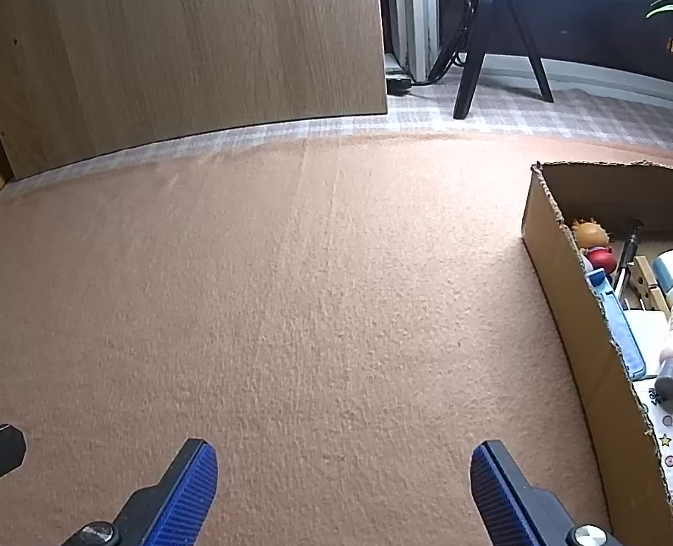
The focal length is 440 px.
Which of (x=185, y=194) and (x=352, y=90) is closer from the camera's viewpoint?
(x=185, y=194)

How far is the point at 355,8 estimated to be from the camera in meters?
0.408

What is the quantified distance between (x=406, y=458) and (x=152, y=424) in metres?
0.156

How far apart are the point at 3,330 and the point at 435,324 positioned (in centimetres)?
37.6

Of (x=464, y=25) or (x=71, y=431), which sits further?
(x=464, y=25)

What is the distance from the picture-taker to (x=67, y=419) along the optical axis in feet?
0.834

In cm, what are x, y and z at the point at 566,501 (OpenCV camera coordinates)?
(12.1, 11.5, 18.5)

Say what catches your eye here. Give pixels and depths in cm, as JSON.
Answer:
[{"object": "cardboard box", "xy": [572, 291], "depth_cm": 22.7}, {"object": "small doll", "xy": [588, 237], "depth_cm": 27.9}, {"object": "tripod", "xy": [475, 40], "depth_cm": 41.3}]

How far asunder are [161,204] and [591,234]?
1.232 ft

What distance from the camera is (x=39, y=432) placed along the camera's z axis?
25.0 cm

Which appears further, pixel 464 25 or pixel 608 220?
pixel 464 25

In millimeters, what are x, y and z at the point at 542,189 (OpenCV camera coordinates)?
(130, -57, 258)

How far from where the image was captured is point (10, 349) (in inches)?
12.13

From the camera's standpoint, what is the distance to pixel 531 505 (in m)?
0.076

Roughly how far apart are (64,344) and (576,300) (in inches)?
14.32

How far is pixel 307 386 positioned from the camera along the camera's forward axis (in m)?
0.253

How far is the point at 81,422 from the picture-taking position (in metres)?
0.253

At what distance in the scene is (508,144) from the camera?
1.344ft
